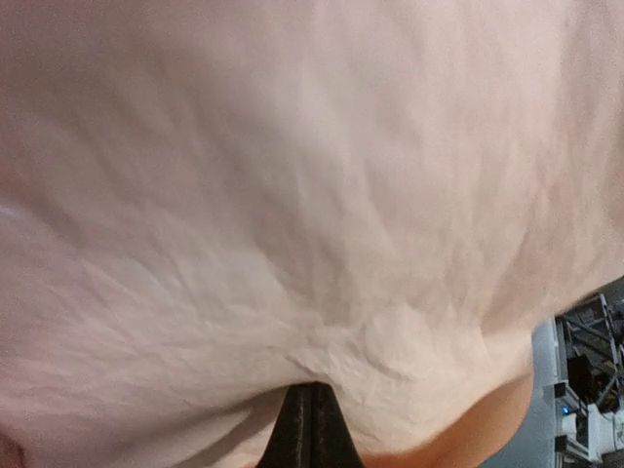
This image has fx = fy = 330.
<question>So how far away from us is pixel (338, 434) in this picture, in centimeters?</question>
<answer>approx. 6.5 cm</answer>
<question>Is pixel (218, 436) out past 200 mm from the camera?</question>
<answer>no</answer>
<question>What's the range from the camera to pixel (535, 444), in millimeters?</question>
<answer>approx. 358 mm</answer>
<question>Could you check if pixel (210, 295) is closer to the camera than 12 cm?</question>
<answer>yes</answer>
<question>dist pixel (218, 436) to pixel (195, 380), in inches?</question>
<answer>approx. 0.9 in</answer>
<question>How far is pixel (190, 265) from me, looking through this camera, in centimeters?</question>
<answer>approx. 7.9 cm</answer>
